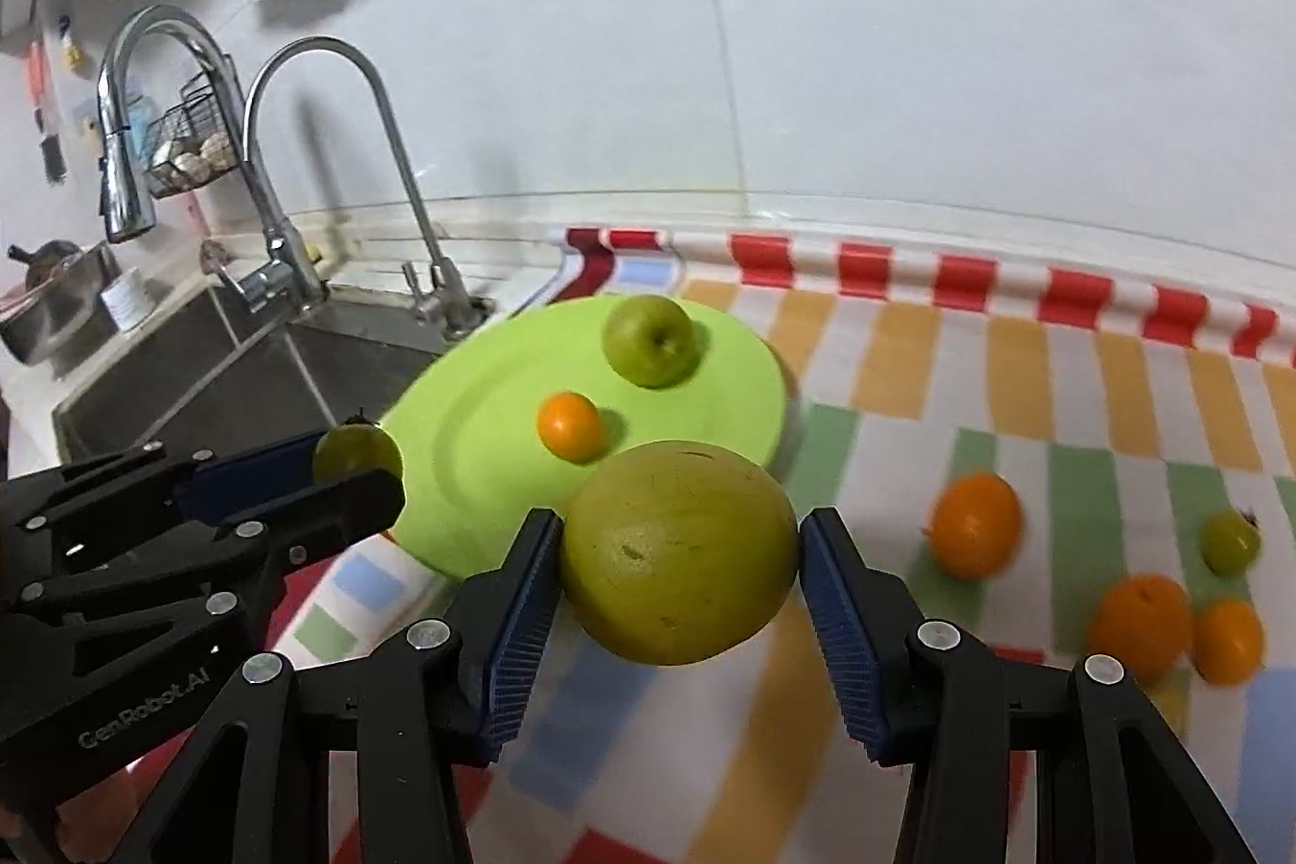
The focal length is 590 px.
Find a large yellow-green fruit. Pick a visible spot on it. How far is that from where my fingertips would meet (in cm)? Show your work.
Where the fingertips would meet: at (687, 524), depth ≈ 12.9 cm
Large yellow-green fruit: at (681, 548), depth ≈ 10.2 cm
Forward = object depth - fingertip depth = 10.2 - 12.9 = -2.7 cm
Right of the fingertips ≈ -0.1 cm
Down from the fingertips ≈ -0.3 cm
Straight-line distance = √(forward² + right² + down²) = √((-2.7)² + (-0.1)² + (-0.3)²) = 2.7 cm
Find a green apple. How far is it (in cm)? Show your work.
Pixel: (649, 331)
Edges: (602, 348), (697, 334)
Apparent size = √((697 - 602)² + (348 - 334)²) = 96 px
Physical size ≈ 5.1 cm
Depth = focal length · physical size / apparent size = 590 · 5.1 / 96 = 31.3 cm
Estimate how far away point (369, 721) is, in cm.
5.5
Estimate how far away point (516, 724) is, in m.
0.076
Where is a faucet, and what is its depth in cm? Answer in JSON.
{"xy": [446, 306], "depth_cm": 43.9}
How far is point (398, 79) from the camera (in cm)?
45.6
